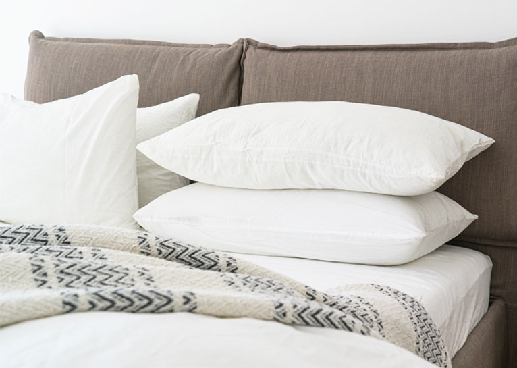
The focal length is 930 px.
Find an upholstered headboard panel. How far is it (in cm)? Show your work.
Position in the image: (138, 59)
Edges: (29, 63), (239, 73)
Size in the image = √((239 − 29)² + (73 − 63)²) = 210 px
Physical size ≈ 55.6 cm
Depth = focal length × physical size ÷ size in the image = 930 × 55.6 ÷ 210 = 246.2 cm
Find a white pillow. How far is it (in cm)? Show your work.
Position in the image: (318, 147)
Edges: (138, 147), (486, 147)
Size in the image = 486 − 138 = 348 px
Physical size ≈ 69.6 cm
Depth = focal length × physical size ÷ size in the image = 930 × 69.6 ÷ 348 = 186.0 cm
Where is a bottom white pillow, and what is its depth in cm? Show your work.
Position in the image: (306, 223)
Edges: (136, 215), (463, 229)
Size in the image = √((463 − 136)² + (229 − 215)²) = 327 px
Physical size ≈ 65.1 cm
Depth = focal length × physical size ÷ size in the image = 930 × 65.1 ÷ 327 = 185.1 cm
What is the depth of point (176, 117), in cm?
225.0
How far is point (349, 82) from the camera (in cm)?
214.8
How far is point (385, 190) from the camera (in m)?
1.79
